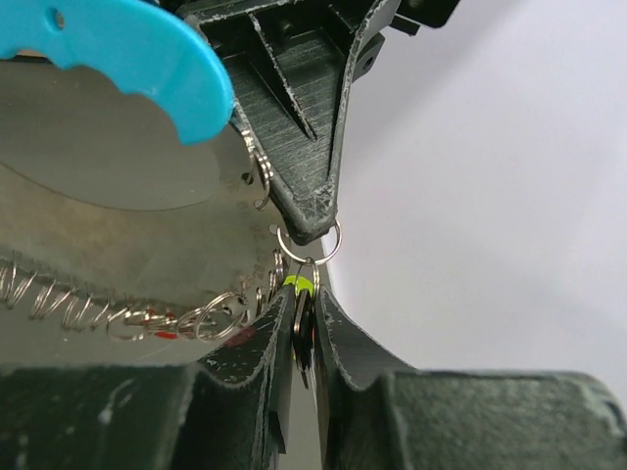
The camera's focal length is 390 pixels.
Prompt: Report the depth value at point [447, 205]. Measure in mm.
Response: 719 mm

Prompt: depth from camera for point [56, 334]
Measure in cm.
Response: 38.0 cm

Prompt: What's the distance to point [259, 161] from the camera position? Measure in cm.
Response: 13.0 cm

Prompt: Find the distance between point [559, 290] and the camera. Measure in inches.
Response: 23.9 in

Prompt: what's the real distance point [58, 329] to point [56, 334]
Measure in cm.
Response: 0.5 cm

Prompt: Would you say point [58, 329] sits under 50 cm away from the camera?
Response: yes

